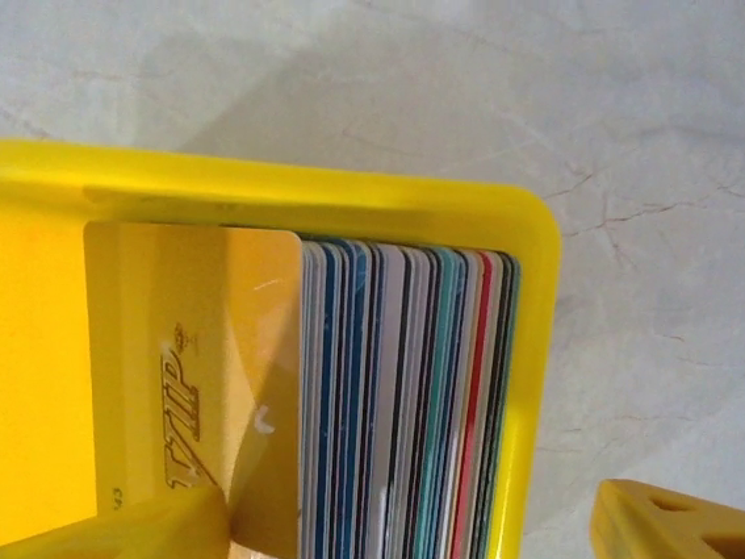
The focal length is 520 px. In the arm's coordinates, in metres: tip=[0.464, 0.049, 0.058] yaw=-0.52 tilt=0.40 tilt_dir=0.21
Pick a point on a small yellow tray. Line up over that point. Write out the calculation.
Small yellow tray: pixel (49, 367)
Where the gripper would land: (405, 504)
Offset right in the image ≈ -0.066 m
Offset up in the image ≈ 0.022 m
Image right, in the arm's axes = (cos(yaw), sin(yaw)) = (cos(-0.52), sin(-0.52)) = (0.868, -0.497)
Image up, in the arm's axes = (-sin(yaw), cos(yaw)) = (0.497, 0.868)
Move = offset right × image right + offset up × image up = -0.066 × (0.868, -0.497) + 0.022 × (0.497, 0.868) = (-0.046, 0.052) m
Target = tip + move = (0.464, 0.049) + (-0.046, 0.052) = (0.418, 0.101) m
Distance to move = √((-0.046)² + 0.052²) = 0.069 m
Lined up before the move (within 0.02 m)? 0.069 ≥ 0.02, so no
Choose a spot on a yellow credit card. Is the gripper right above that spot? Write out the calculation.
Yellow credit card: pixel (195, 303)
Where the gripper would land: (405, 504)
Offset right in the image ≈ -0.033 m
Offset up in the image ≈ 0.040 m
Image right, in the arm's axes = (cos(yaw), sin(yaw)) = (cos(-0.52), sin(-0.52)) = (0.868, -0.497)
Image up, in the arm's axes = (-sin(yaw), cos(yaw)) = (0.497, 0.868)
Move = offset right × image right + offset up × image up = -0.033 × (0.868, -0.497) + 0.040 × (0.497, 0.868) = (-0.009, 0.051) m
Target = tip + move = (0.464, 0.049) + (-0.009, 0.051) = (0.455, 0.100) m
Distance to move = √((-0.009)² + 0.051²) = 0.052 m
Lined up (within 0.02 m)? 0.052 ≥ 0.02, so no
